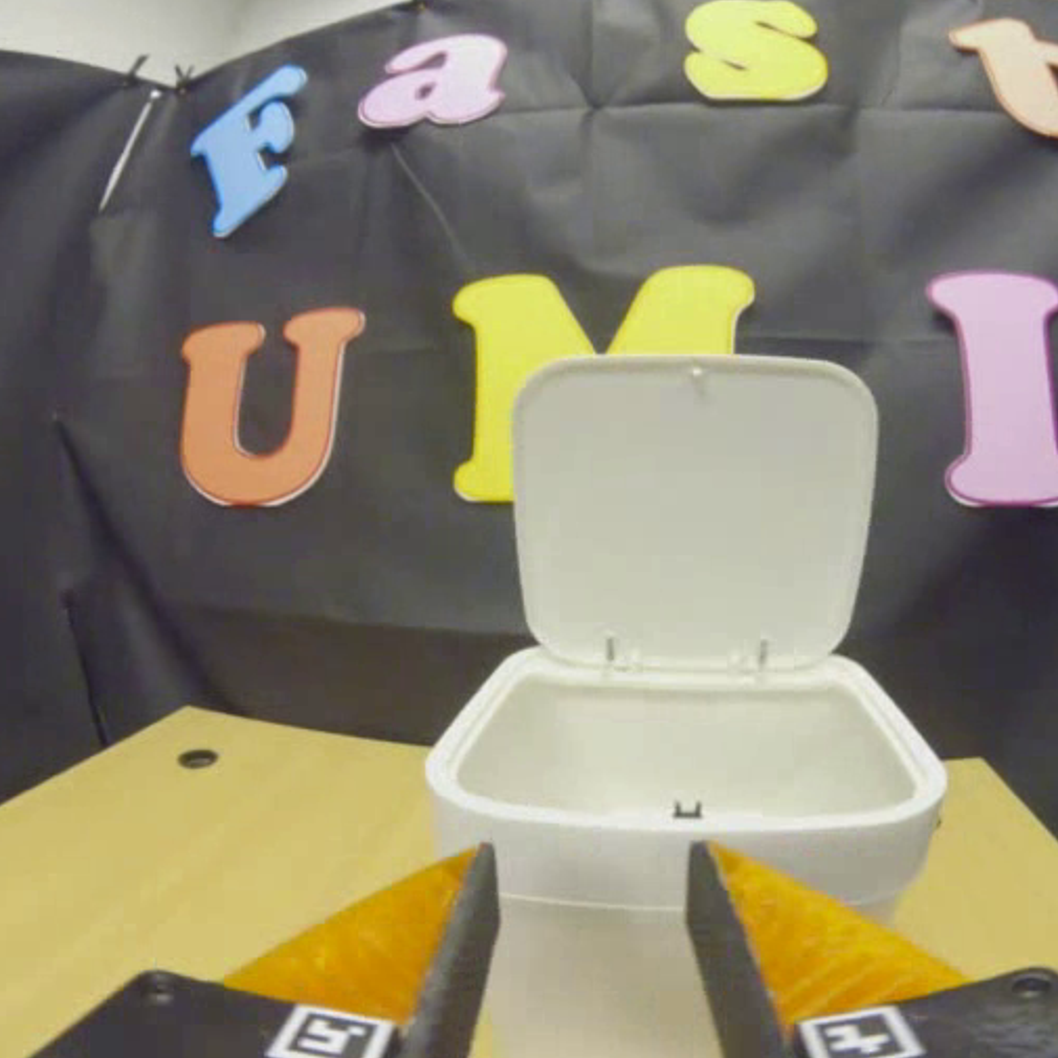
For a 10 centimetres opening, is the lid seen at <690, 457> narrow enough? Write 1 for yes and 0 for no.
0

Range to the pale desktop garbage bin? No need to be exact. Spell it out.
Forty centimetres.

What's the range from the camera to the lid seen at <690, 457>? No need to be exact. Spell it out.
Thirty-six centimetres.

